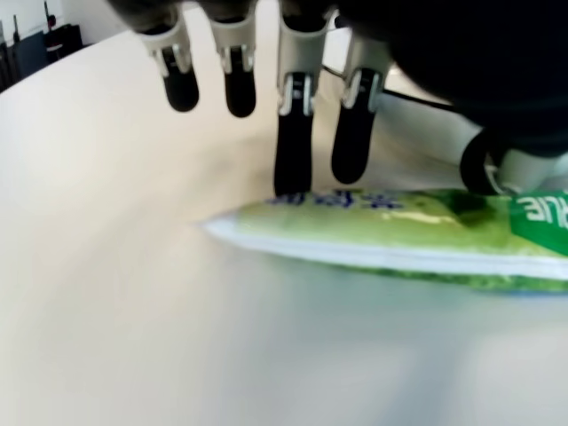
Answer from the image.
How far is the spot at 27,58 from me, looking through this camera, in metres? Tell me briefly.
Close to 2.73 m.

